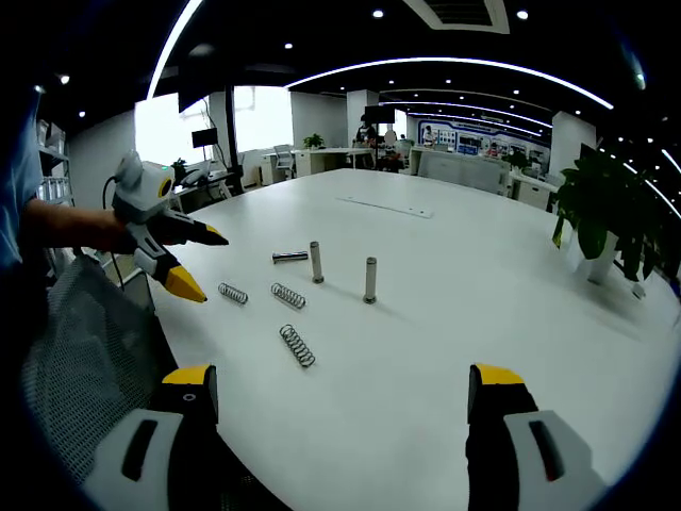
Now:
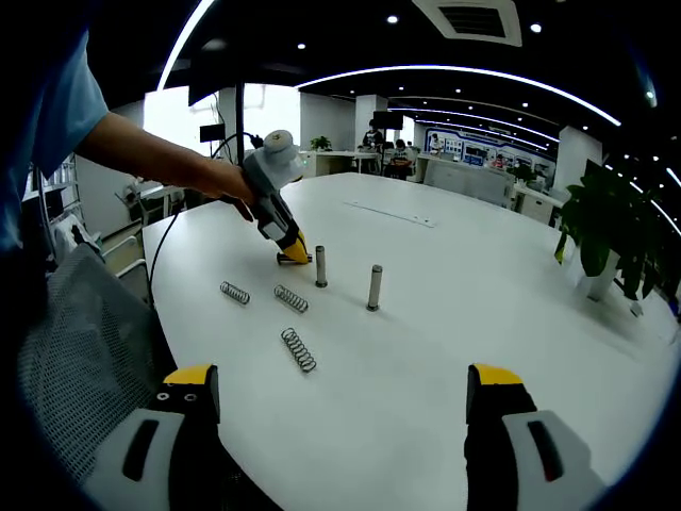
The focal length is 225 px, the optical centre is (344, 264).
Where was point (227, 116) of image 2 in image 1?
[218, 120]
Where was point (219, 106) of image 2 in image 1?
[210, 111]
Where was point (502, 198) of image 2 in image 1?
[498, 186]
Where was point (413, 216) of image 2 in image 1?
[408, 208]
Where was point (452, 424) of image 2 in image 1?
[454, 413]
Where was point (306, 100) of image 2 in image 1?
[297, 99]
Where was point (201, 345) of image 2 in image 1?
[202, 346]
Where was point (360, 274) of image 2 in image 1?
[355, 267]
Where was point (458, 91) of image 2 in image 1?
[448, 81]
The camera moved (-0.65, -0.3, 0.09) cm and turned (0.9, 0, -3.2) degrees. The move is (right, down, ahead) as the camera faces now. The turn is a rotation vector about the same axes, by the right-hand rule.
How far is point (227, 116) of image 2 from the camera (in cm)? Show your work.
In image 1: (218, 120)
Lens distortion: too large to triangulate
Estimated depth ~ 335.8 cm
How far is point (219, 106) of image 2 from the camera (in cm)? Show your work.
In image 1: (210, 111)
Lens distortion: too large to triangulate
Estimated depth ~ 315.2 cm
